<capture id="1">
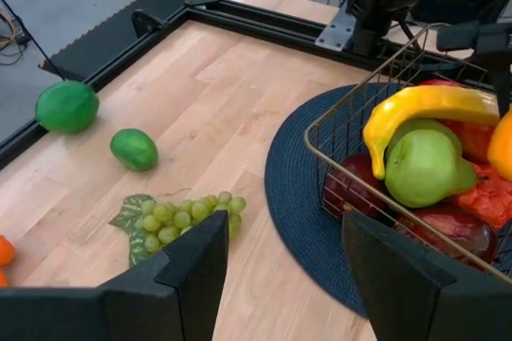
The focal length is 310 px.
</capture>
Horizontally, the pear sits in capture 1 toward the right.
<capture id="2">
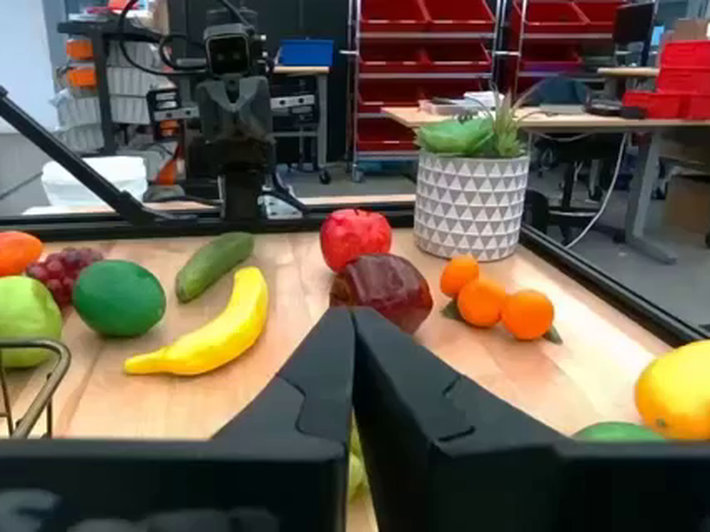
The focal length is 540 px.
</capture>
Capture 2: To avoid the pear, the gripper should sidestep right.
